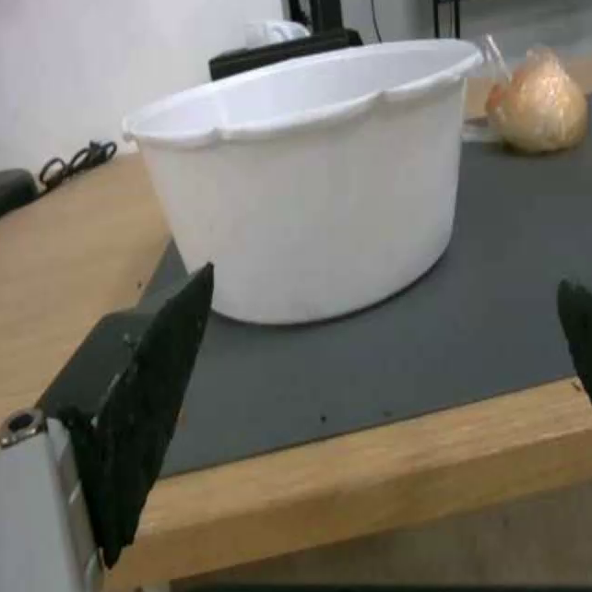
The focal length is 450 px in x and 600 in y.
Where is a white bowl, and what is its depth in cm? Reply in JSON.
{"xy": [304, 172], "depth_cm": 20.9}
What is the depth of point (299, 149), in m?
0.203
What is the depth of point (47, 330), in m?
0.310
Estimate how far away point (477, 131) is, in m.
0.461
